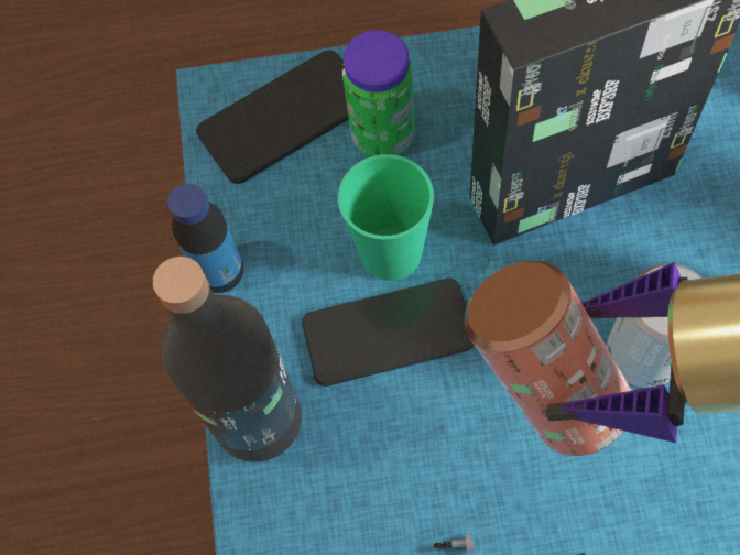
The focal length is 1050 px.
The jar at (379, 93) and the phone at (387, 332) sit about 20.7 centimeters from each other.
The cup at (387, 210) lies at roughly 94.1 centimeters from the camera.
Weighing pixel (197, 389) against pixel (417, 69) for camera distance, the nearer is pixel (197, 389).
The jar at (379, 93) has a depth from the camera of 89.8 centimeters.
